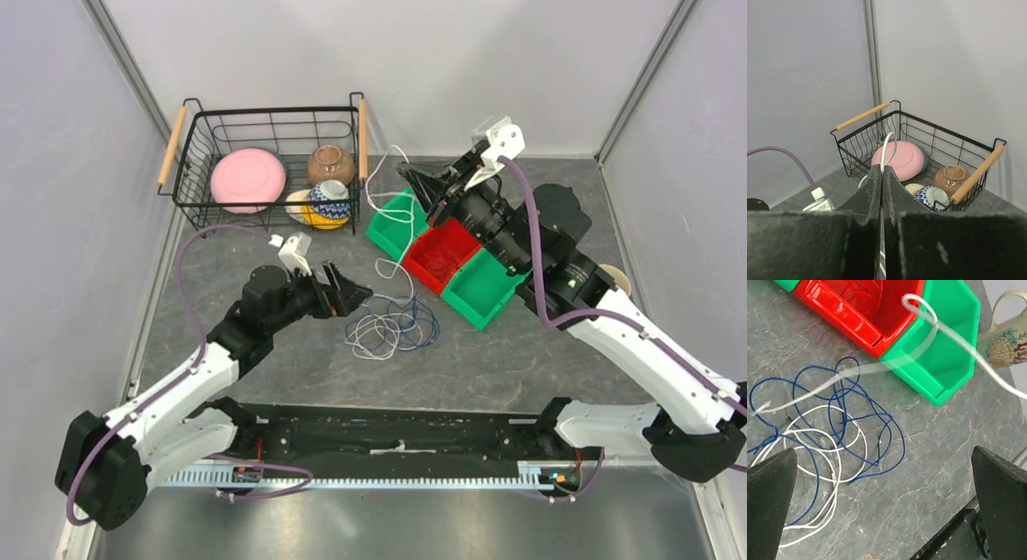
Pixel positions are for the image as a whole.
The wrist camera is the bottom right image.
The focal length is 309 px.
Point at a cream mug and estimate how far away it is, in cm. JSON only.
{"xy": [1020, 333], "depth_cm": 52.0}
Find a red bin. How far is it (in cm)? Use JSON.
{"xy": [839, 302], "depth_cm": 32.3}
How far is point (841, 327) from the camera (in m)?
0.338
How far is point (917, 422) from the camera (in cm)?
44.2
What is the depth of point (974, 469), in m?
0.148
